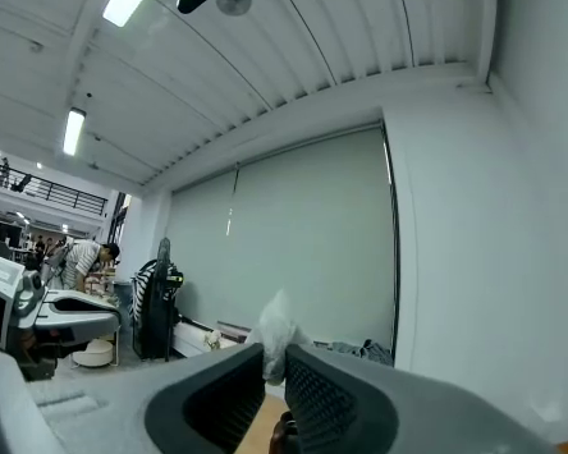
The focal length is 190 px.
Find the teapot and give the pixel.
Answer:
[283,439]

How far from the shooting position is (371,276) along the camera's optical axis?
1284 mm

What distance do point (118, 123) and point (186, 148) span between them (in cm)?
97.4

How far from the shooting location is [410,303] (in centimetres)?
94.2

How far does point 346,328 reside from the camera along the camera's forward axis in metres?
1.27

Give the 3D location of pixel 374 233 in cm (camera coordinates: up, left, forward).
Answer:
(-3.8, -66.2, 135.5)

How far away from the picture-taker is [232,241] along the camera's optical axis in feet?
6.86

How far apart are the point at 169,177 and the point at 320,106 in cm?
255.6

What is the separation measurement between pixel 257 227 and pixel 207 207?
96.0 cm

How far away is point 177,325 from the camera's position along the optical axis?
2141 mm

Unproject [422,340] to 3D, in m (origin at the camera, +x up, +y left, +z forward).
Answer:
(-0.617, -0.787, 0.838)

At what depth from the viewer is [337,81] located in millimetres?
1504

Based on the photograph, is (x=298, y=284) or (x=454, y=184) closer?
(x=454, y=184)

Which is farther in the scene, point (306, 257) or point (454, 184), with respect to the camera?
point (306, 257)

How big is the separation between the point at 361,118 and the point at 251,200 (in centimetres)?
132.1

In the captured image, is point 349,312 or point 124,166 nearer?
point 349,312

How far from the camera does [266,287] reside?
5.613ft

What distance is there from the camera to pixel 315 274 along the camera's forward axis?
1506 mm
